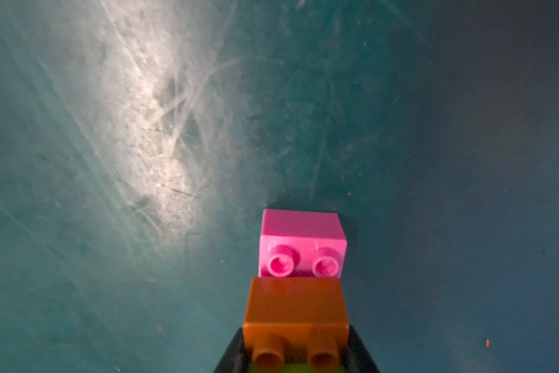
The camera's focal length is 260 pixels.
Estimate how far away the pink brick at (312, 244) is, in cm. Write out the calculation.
Physical size: about 3.0 cm
Opposite edges: (259, 242), (346, 246)
Apparent size = sqrt((346 - 259)^2 + (246 - 242)^2) = 87 px
Depth = focal length * physical size / apparent size = 260 * 3.0 / 87 = 9.0 cm
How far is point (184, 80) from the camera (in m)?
0.088
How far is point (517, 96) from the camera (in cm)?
9.3
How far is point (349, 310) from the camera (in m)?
0.133
